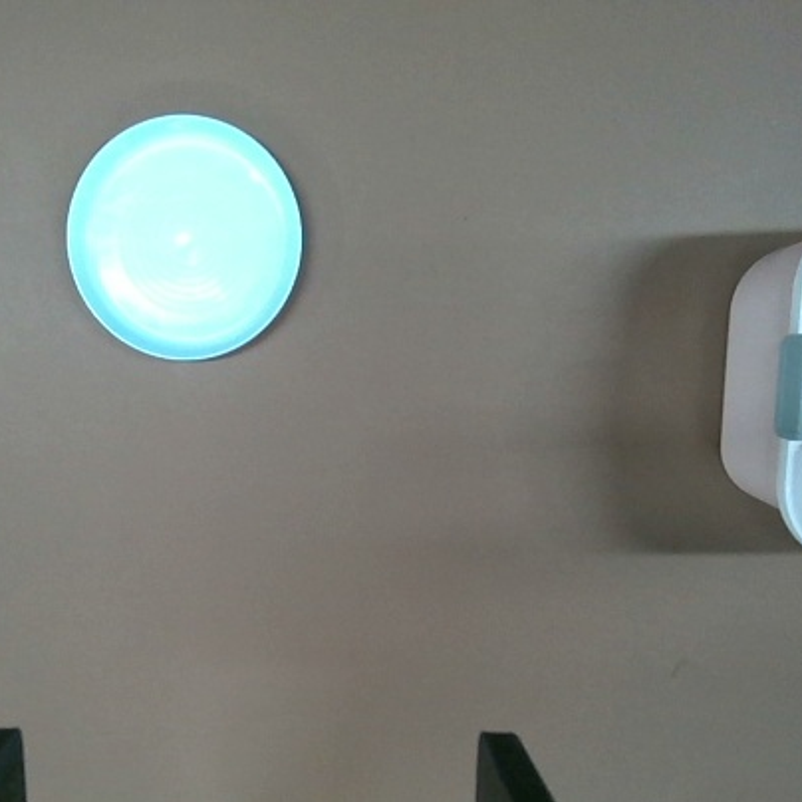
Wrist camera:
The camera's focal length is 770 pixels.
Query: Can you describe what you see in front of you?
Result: I'm looking down at a plain grey-brown surface with a round, light blue plate at the upper left. At the right edge, a pale container with a grey-blue clip is partly out of view. The dark tips of my gripper show along the bottom edge.
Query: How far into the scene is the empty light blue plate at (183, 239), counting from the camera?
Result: 61.1 centimeters
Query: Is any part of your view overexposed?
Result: Yes, the middle of the round object at the upper left is so bright that it's nearly washed out to white.
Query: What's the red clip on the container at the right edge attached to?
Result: The clip is grey-blue rather than red, and it's on the side of the pale container, at its rim.
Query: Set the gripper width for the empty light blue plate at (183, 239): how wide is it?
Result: 18.6 centimeters
